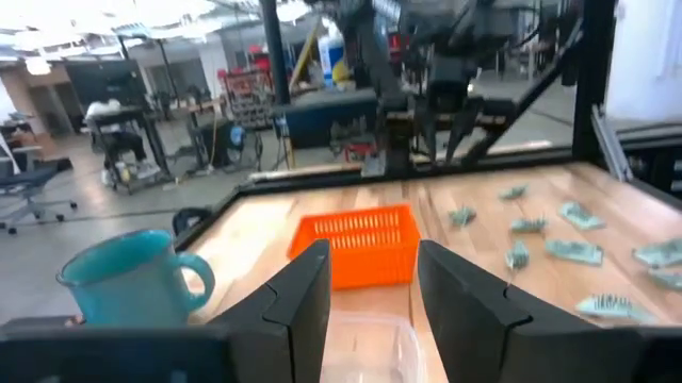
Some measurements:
In this picture, how far from the camera is point [136, 195], in m?

3.26 metres

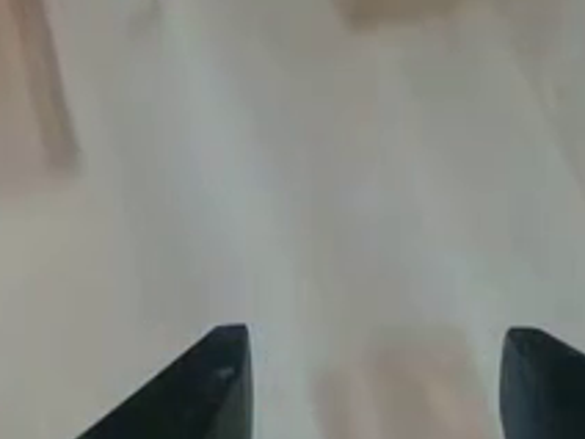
In this picture, how far from the camera is point [407, 84], in m?

0.26 metres

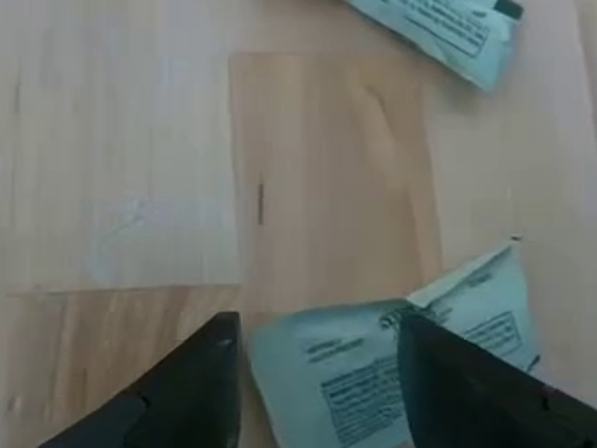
In this picture, how far from the camera is point [234, 340], in m?

0.09 metres

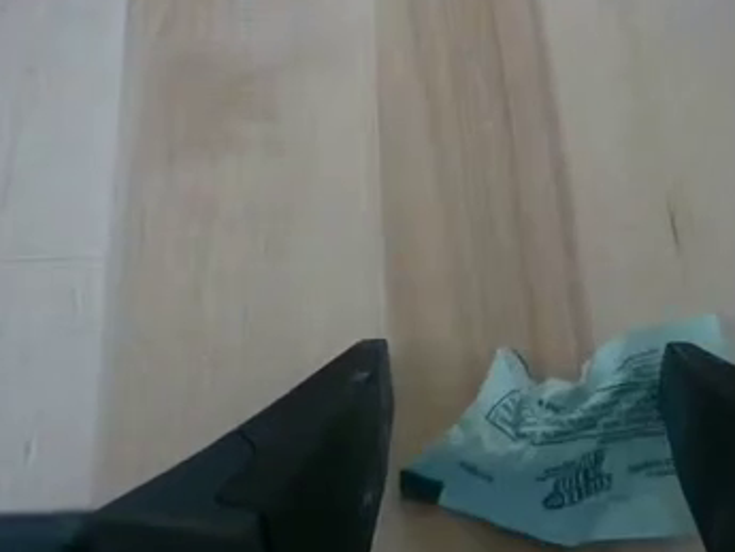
In this picture, how far from the camera is point [627, 469], in m?

0.10 metres

